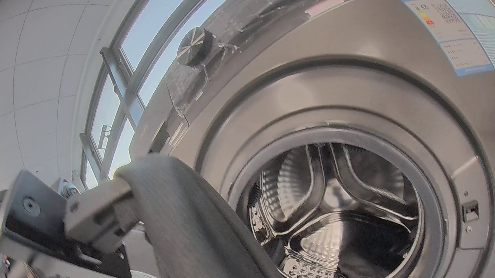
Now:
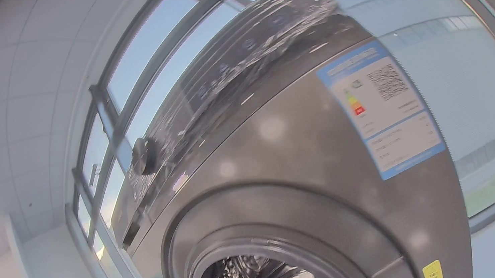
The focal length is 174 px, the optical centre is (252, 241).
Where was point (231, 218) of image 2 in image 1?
[300, 101]
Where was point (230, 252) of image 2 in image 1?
[291, 143]
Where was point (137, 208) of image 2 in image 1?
[172, 108]
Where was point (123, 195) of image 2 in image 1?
[152, 108]
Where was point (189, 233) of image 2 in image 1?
[238, 129]
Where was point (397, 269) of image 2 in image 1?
[474, 169]
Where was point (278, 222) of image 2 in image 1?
[360, 103]
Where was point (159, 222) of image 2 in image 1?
[198, 120]
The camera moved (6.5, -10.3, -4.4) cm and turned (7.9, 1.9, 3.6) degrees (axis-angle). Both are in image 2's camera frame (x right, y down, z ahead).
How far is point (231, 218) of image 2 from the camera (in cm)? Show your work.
In image 1: (300, 101)
Lens distortion: too large to triangulate
Depth by eye ≈ 21.8 cm
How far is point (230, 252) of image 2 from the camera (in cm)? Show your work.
In image 1: (291, 143)
Lens distortion: too large to triangulate
Depth by eye ≈ 23.1 cm
